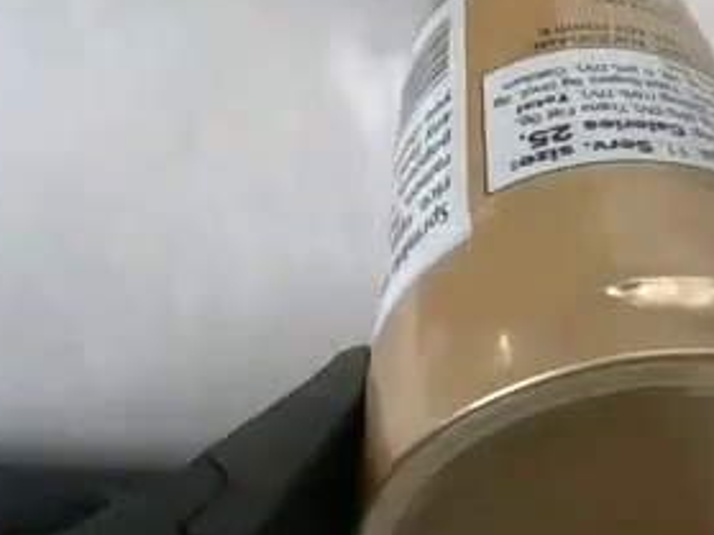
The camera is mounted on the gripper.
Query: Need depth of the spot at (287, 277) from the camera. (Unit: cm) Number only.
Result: 24.3
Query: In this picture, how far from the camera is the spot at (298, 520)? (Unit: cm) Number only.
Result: 8.1
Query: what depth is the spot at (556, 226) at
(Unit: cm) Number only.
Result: 8.4
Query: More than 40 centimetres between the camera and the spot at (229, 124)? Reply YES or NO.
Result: NO.
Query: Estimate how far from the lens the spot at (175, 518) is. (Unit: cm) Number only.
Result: 6.9
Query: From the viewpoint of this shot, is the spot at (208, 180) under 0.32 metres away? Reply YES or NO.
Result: YES.
